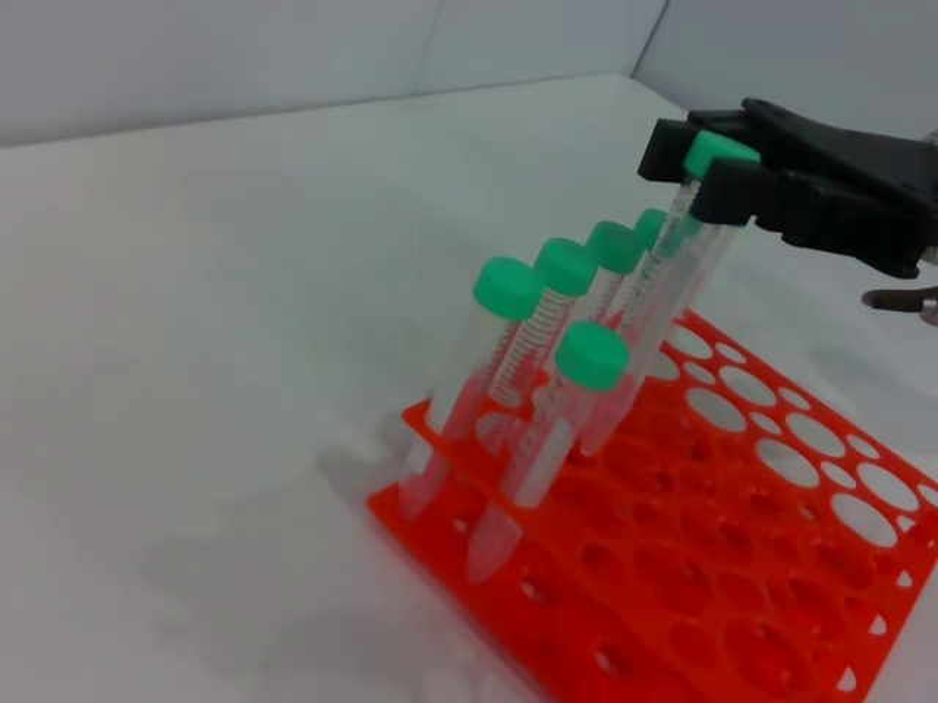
Give your best guess for how wide the cap at [591, 355] is. No need to be exact.
Answer:
2 centimetres
What's the distance to the cap at [591, 355] from the camera position? No need to be exact.
Answer:
26 centimetres
